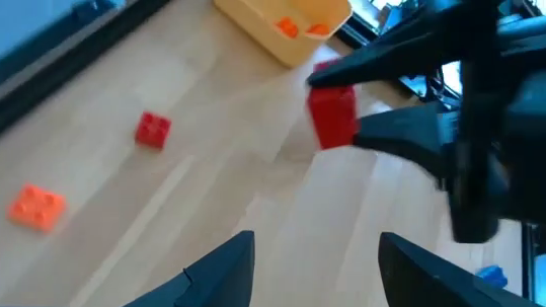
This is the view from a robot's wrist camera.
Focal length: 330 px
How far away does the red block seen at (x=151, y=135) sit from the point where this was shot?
36.8 cm

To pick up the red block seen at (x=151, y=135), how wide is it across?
3.3 cm

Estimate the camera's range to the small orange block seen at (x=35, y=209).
29.4 cm

